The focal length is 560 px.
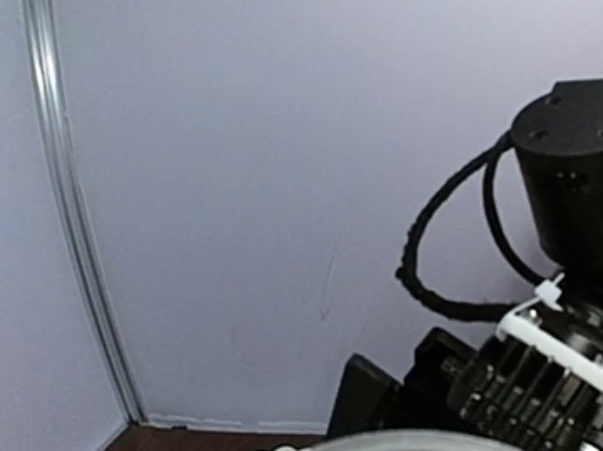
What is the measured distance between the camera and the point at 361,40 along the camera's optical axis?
66.1cm

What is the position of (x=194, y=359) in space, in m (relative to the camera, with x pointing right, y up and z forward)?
(-0.173, -0.208, 0.865)

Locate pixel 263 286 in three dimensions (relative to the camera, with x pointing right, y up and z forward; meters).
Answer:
(-0.054, -0.085, 0.789)

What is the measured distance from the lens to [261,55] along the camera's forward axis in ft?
2.33

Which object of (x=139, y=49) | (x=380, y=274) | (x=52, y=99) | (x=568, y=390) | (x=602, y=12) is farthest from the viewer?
(x=52, y=99)

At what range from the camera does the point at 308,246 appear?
0.75 metres

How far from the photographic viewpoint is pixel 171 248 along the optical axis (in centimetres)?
83.0

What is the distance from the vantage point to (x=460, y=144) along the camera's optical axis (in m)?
0.65

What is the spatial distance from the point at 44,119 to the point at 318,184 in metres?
0.47

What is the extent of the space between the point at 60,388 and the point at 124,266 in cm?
21.5

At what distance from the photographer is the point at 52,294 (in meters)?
0.81

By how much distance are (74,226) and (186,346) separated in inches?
10.37

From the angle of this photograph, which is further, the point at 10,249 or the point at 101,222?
the point at 101,222

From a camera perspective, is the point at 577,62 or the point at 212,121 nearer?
the point at 577,62

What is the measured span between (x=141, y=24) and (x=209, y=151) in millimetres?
217

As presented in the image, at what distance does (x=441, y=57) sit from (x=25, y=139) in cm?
61.5

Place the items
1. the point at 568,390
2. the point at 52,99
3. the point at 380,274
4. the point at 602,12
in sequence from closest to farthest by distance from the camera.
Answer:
the point at 568,390 < the point at 602,12 < the point at 380,274 < the point at 52,99

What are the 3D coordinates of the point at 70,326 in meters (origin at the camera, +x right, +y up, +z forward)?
(-0.372, -0.151, 0.843)

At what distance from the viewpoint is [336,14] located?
66.4 centimetres

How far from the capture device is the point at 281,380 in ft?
2.67

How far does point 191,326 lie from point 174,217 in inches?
6.66

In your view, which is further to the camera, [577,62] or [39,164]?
[39,164]

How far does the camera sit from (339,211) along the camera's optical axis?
72.2 centimetres
